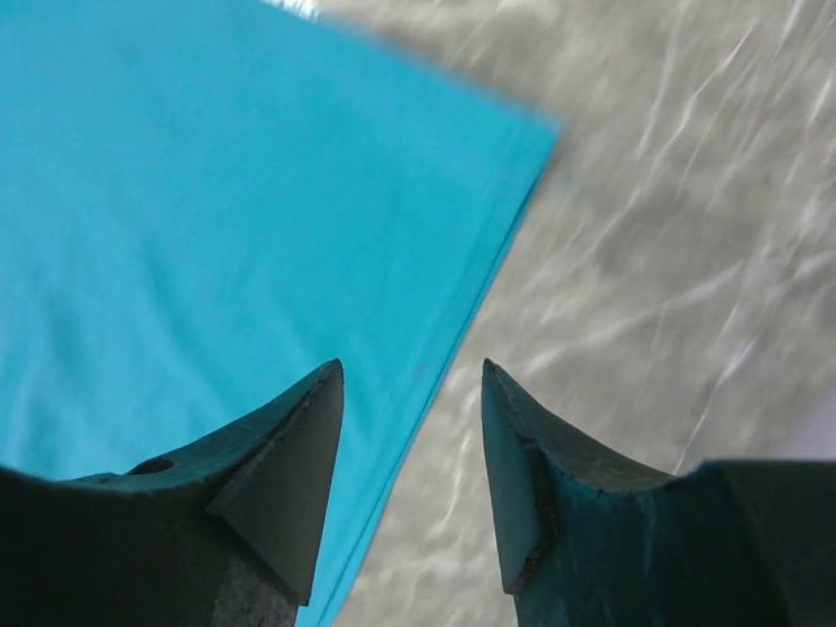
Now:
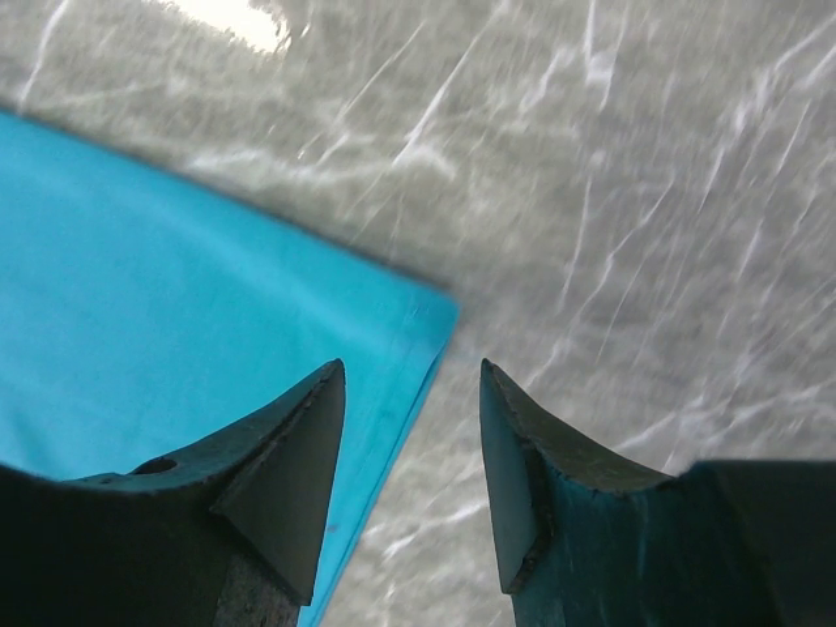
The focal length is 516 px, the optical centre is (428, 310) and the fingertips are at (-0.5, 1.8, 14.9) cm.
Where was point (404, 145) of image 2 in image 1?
out of view
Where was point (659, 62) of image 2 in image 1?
out of view
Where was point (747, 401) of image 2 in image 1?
[812, 250]
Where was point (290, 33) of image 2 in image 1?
out of view
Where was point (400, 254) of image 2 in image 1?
[502, 91]
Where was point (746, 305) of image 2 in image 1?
[817, 149]
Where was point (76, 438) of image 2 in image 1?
[199, 277]
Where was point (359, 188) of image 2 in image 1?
[468, 30]
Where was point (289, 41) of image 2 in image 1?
out of view
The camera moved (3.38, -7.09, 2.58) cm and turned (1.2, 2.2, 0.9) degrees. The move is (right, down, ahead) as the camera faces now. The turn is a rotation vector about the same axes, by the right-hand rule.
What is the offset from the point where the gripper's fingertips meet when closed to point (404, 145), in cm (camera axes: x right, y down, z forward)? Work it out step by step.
Same point in image 1: out of view, so can't triangulate
Depth by eye ≈ 19.2 cm
Right of the camera = (x − centre x) × depth / focal length = (404 − 428) × 19.2 / 516 = -0.9 cm
Down from the camera = (y − centre y) × depth / focal length = (145 − 310) × 19.2 / 516 = -6.1 cm
From the fingertips = (right, down, depth) − fingertips = (-0.9, -6.1, 19.2) − (-0.5, 1.8, 14.9) = (-0.4, -7.9, 4.3) cm
Between the fingers? no
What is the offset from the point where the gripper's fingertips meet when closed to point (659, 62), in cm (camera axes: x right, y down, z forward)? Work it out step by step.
Same point in image 1: out of view, so can't triangulate
Depth by eye ≈ 18.3 cm
Right of the camera ≈ 8.3 cm
Down from the camera ≈ -9.0 cm
From the fingertips = (right, down, depth) − fingertips = (8.3, -9.0, 18.3) − (-0.5, 1.8, 14.9) = (8.8, -10.8, 3.4) cm
Between the fingers? no
